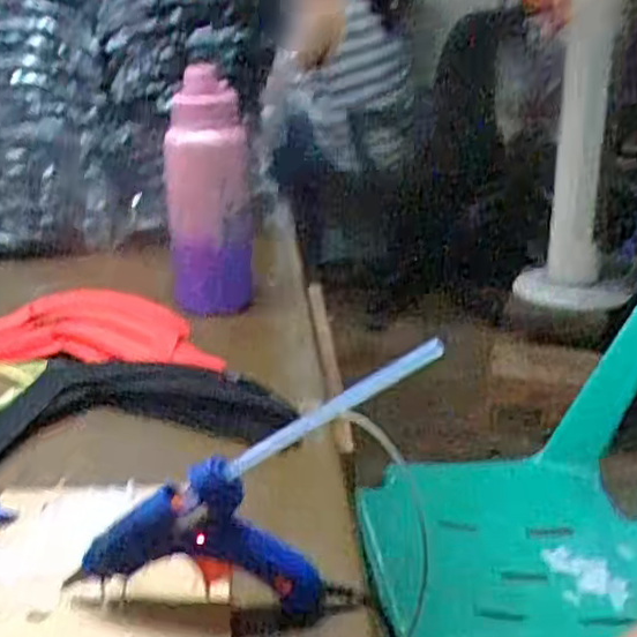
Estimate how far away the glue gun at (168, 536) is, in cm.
43.1
